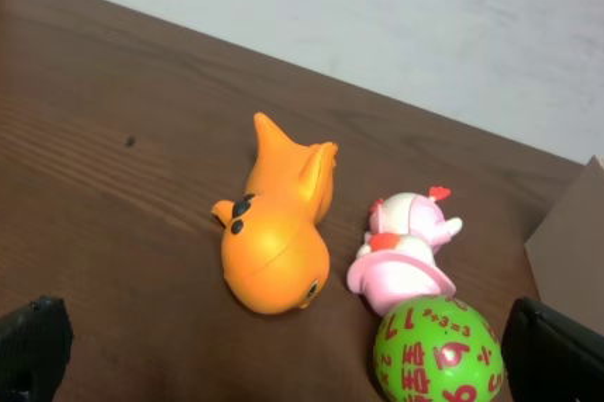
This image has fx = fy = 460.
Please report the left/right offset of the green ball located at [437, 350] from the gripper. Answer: 3.1 inches right
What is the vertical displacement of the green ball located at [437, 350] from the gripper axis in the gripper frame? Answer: 4.3 inches down
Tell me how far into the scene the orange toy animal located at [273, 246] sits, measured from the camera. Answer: About 10.0 inches
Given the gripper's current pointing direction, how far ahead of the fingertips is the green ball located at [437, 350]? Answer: About 3.5 inches
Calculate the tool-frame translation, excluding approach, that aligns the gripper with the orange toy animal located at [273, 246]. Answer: 0.1 inches left; 3.2 inches down
